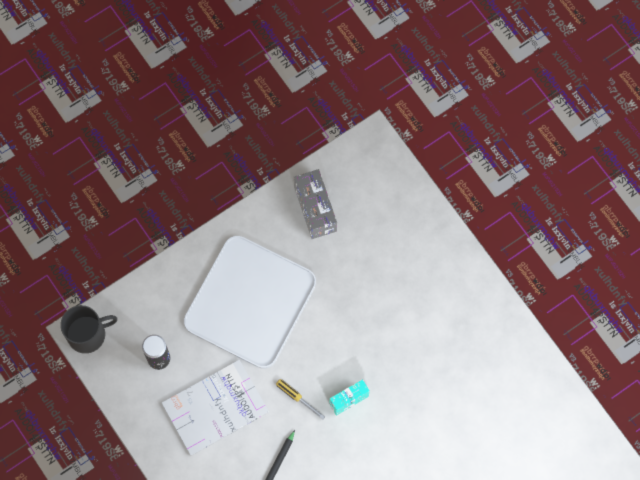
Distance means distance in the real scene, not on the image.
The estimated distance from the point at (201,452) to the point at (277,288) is 0.4 metres.
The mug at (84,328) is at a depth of 3.8 metres.
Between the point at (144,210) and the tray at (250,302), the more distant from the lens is the point at (144,210).
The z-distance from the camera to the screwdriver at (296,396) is 3.8 metres.
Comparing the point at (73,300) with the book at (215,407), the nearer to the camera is the book at (215,407).
